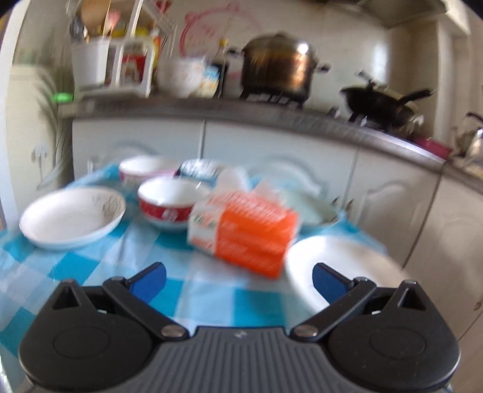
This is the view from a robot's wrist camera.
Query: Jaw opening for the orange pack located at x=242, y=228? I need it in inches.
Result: roughly 4.6 in
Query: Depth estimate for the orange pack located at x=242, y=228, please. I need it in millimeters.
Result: 242 mm, roughly.
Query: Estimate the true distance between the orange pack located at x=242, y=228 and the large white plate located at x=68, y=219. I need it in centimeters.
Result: Somewhere around 27.5 cm.
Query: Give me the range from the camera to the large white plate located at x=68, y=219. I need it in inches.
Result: It's roughly 10.9 in from the lens.
